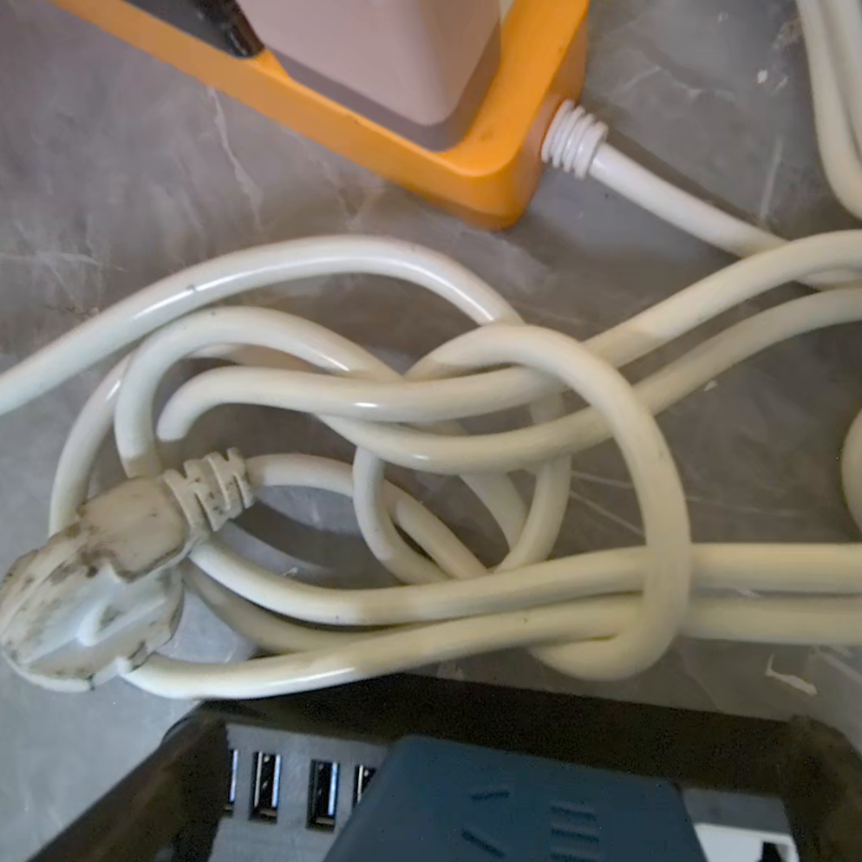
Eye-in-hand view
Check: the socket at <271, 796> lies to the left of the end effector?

Yes

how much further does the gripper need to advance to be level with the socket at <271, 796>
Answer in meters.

~0.010 meters

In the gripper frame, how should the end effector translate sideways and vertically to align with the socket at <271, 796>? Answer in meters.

0.044 meters to the left, 0.028 meters down

